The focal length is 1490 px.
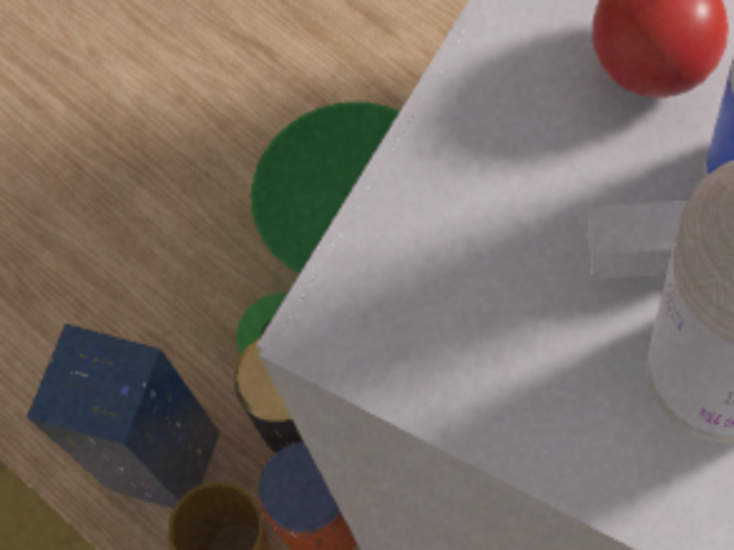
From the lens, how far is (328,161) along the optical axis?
4.162ft

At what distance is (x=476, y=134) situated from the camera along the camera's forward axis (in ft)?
2.344

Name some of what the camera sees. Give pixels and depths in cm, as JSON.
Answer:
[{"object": "box", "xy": [124, 415], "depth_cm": 99.1}]

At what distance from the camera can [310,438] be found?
2.646 ft

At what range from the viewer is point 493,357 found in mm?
673

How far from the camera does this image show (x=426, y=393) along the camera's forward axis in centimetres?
67.0

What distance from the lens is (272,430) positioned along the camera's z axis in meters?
1.105

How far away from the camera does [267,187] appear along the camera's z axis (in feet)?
4.070

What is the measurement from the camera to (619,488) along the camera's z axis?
64.6 cm

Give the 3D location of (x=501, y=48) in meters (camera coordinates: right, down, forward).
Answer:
(0.066, -0.112, 0.730)

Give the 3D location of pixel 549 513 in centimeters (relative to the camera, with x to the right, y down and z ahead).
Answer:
(8.1, 10.6, 66.2)
